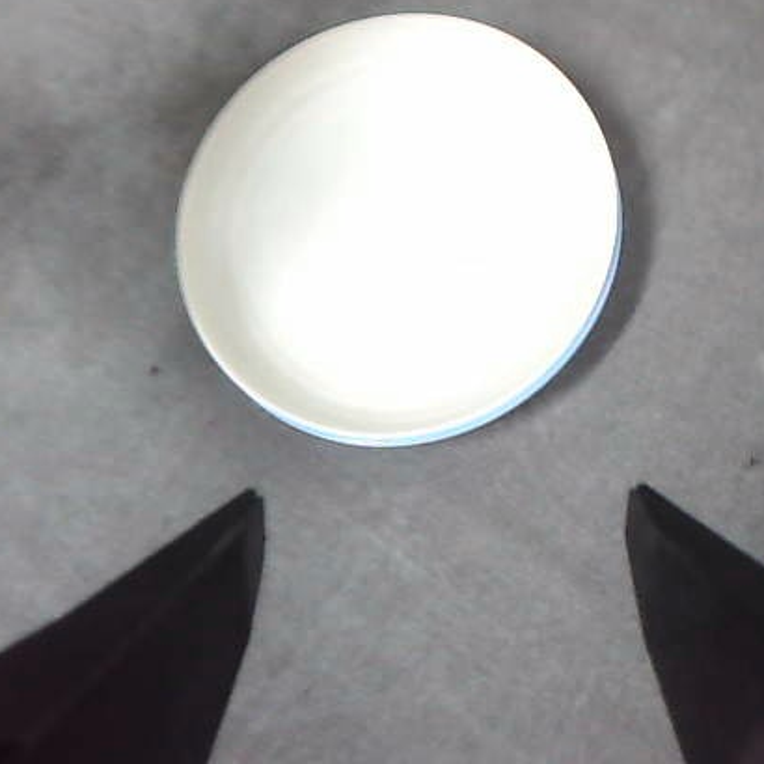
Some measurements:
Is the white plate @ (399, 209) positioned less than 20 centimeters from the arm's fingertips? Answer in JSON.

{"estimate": false}

